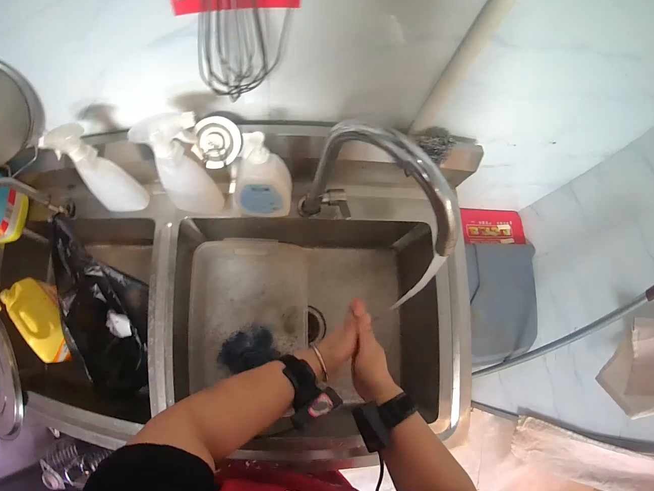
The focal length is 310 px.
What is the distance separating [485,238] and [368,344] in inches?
27.71

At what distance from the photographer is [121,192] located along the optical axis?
459 millimetres

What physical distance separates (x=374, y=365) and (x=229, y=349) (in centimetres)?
41.3

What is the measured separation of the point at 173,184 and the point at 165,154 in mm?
102

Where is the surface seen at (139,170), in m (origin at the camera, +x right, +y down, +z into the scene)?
(-0.373, -0.148, 0.523)

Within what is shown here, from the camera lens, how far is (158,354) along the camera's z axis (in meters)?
0.48

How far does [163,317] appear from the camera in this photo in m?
0.50

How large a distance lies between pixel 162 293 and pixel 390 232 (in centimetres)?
54.2

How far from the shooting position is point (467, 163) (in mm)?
518

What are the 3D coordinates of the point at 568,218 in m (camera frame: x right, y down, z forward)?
(0.740, -0.081, 0.736)

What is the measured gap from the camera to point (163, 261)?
0.52 metres

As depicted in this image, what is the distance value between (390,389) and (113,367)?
0.67 meters

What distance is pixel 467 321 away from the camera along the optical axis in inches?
22.20

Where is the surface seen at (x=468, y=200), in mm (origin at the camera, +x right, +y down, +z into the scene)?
(432, -137, 872)

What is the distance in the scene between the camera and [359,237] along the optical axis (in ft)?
2.47

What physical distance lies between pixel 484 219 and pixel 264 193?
80.7 centimetres

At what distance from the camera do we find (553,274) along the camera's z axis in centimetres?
79.6

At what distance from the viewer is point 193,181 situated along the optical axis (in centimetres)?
47.8
